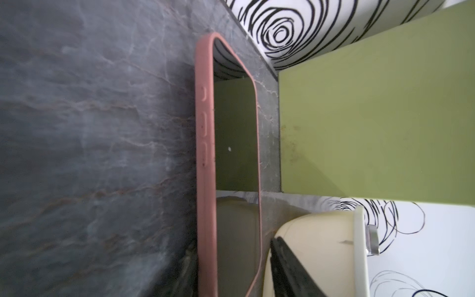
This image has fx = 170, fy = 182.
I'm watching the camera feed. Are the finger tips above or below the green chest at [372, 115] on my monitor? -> In the 2D image, the finger tips are below the green chest at [372, 115].
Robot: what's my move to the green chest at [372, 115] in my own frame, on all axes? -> It's 0.131 meters right, 0.044 meters up and 0.094 meters forward.
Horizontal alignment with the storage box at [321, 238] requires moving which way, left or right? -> My answer: right.
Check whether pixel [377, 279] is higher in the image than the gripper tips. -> No.
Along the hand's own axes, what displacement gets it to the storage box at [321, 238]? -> Measured from the fingertips in the gripper frame, the storage box at [321, 238] lies 0.069 meters right, 0.033 meters down and 0.027 meters forward.
